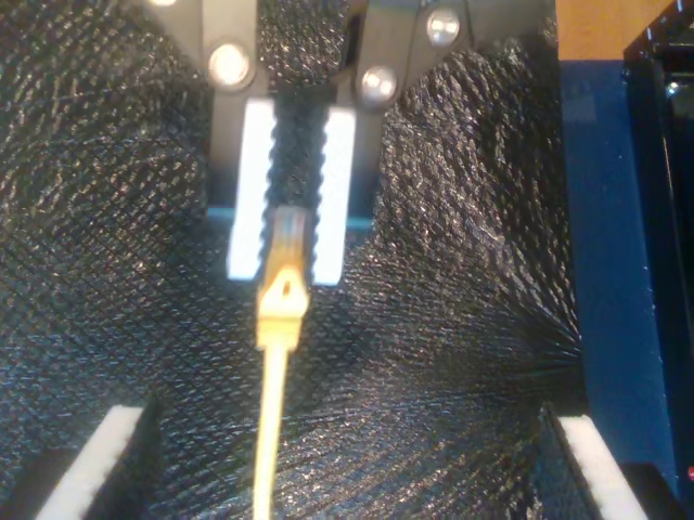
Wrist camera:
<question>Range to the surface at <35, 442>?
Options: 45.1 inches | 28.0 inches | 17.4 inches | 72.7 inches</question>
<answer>17.4 inches</answer>
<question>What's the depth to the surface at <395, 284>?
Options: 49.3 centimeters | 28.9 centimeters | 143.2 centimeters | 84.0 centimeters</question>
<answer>49.3 centimeters</answer>
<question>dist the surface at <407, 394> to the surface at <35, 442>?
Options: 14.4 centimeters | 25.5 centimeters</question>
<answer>25.5 centimeters</answer>
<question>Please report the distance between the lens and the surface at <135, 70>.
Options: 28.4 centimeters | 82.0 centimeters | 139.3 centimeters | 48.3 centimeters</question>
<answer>48.3 centimeters</answer>
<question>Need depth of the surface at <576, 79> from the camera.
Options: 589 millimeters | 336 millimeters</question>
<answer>589 millimeters</answer>
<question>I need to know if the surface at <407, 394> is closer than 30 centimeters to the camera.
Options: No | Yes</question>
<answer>No</answer>
